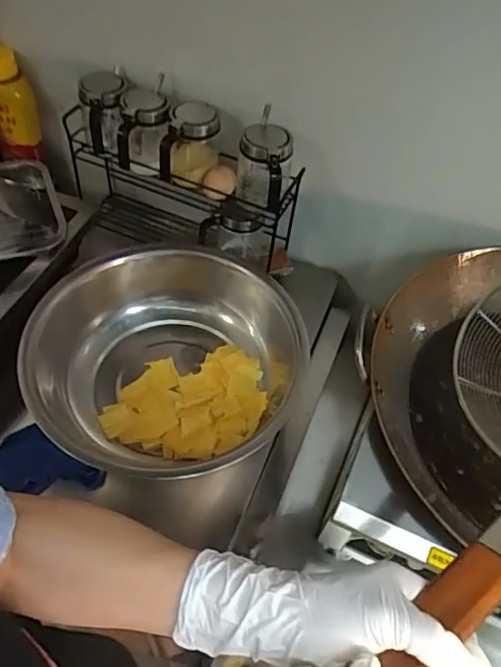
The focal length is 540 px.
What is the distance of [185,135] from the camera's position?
0.760m

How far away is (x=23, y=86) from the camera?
0.850m

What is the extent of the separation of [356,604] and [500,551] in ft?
0.385

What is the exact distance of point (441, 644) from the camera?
0.292 m

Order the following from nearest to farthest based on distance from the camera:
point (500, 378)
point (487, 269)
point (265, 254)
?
1. point (500, 378)
2. point (487, 269)
3. point (265, 254)

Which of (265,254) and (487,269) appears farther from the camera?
(265,254)

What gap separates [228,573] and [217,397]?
408 millimetres

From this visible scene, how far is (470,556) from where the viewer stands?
13.84 inches

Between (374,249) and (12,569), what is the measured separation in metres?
0.712

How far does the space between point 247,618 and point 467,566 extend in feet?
0.476

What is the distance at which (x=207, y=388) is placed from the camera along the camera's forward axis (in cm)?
75.9

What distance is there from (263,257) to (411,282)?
276 mm

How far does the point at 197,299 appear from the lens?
0.800 metres

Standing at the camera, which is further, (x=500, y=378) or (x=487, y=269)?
(x=487, y=269)

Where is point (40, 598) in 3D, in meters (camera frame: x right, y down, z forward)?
(-0.138, 0.175, 0.354)

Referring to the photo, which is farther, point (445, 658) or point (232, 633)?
point (232, 633)

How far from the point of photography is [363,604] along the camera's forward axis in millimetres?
306

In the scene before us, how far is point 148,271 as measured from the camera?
31.79 inches

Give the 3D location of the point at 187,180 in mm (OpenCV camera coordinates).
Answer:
(-94, -228, 798)

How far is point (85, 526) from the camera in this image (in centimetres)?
36.8

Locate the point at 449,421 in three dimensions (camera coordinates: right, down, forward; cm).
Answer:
(24.7, 10.9, 66.7)

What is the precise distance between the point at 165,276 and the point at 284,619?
1.889 ft

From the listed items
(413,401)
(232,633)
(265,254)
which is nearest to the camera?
(232,633)
